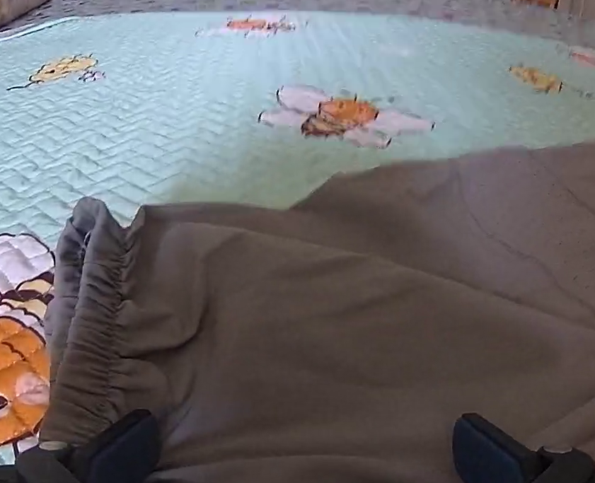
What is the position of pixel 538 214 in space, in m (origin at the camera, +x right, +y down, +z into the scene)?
(0.131, -0.017, 0.270)

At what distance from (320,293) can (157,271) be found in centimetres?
5.9

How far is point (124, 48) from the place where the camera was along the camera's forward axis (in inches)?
24.91

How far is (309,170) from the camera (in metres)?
0.338

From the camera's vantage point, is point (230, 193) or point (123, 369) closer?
point (123, 369)

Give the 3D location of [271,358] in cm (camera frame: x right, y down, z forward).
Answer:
(-0.8, 3.8, 16.7)

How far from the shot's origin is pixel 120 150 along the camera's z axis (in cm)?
36.0

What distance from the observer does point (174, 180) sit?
32.1cm

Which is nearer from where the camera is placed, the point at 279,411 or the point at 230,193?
the point at 279,411

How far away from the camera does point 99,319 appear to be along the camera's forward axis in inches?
6.46

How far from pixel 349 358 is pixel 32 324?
13.2cm

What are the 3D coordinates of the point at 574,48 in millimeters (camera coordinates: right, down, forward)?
(531, -389, 880)

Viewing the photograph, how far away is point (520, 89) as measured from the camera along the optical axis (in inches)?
21.80

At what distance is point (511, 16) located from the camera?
3.799 feet

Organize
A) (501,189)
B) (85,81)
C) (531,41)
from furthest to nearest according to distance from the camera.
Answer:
(531,41) → (85,81) → (501,189)

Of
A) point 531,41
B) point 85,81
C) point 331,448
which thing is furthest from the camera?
point 531,41

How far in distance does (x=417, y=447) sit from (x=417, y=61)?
54.9 cm

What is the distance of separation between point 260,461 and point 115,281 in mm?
82

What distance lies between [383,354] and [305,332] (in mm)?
27

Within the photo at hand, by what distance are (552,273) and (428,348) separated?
9.4 cm

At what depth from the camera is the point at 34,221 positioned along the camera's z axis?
273mm

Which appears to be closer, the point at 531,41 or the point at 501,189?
the point at 501,189

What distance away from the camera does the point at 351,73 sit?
1.766ft
